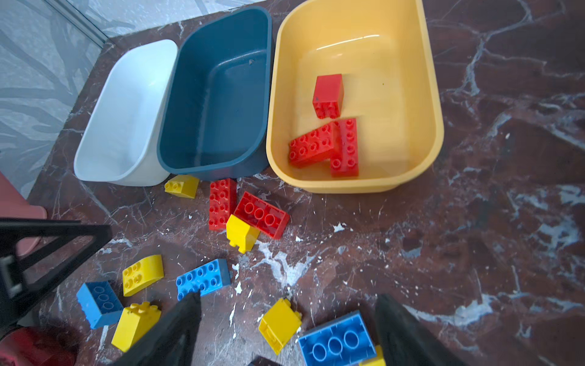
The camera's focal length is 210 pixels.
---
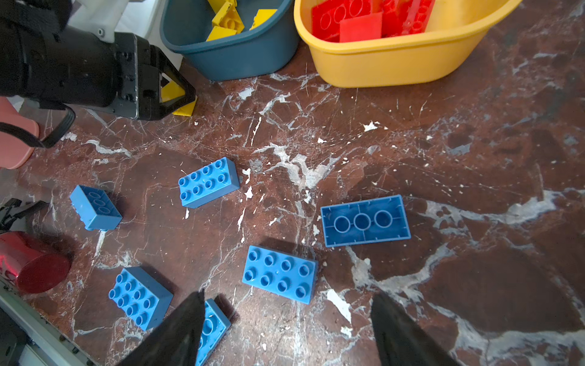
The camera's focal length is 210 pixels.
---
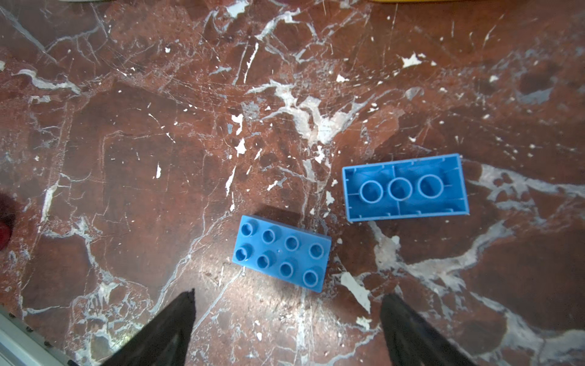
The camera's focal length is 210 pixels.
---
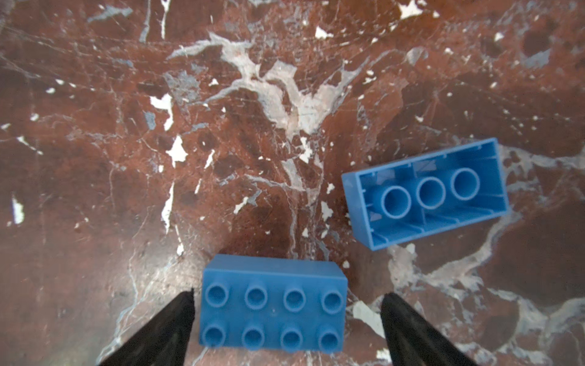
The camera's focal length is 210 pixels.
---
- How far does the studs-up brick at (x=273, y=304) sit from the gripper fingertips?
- about 0.007 metres
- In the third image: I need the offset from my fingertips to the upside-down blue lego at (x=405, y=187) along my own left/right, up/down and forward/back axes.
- 0.074 metres right, 0.031 metres up, 0.047 metres forward
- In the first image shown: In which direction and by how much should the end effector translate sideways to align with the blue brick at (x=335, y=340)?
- 0.050 metres right
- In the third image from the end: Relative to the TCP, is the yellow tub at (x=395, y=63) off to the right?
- yes
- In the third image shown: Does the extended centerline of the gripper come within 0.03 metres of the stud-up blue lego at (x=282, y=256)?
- yes
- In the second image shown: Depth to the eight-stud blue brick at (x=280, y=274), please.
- about 0.179 metres
